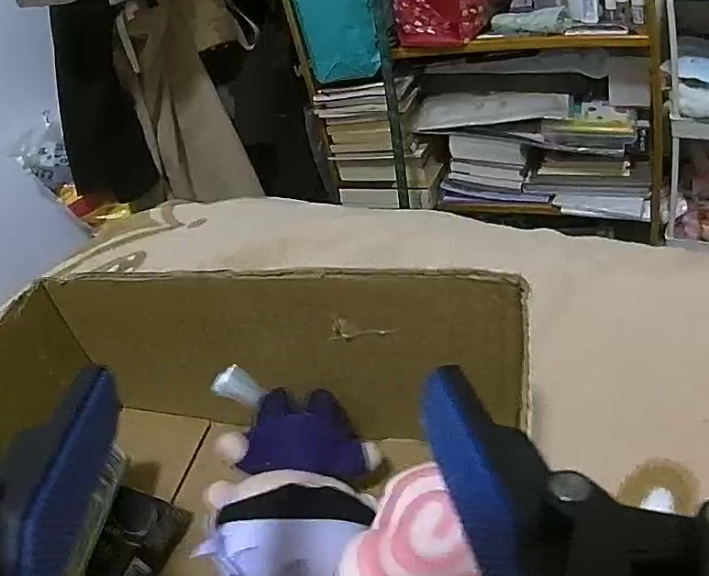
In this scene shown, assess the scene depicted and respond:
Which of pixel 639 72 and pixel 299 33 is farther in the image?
pixel 299 33

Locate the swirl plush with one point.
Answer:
(413, 574)

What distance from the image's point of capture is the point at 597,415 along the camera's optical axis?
27.3cm

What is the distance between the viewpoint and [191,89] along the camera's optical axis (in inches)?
42.17

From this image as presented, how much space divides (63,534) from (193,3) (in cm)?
114.8

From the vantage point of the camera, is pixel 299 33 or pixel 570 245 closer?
pixel 570 245

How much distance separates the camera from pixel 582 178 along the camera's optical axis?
0.997 meters

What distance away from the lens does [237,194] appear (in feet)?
3.904

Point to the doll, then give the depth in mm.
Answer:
[291, 498], 213 mm

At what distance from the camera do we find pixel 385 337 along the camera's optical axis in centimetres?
23.5

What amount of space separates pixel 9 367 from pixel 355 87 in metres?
0.899

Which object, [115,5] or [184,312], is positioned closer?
[184,312]

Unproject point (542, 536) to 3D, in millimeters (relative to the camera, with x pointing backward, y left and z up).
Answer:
(-75, -28, -37)

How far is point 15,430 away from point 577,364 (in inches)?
12.12

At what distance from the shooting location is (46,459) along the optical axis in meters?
0.078

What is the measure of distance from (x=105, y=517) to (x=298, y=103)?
1.048 meters

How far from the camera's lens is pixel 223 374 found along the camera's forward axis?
27.4cm

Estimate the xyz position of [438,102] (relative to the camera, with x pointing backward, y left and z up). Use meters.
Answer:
(-1.045, -0.169, 0.352)

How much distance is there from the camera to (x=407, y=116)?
1030 mm
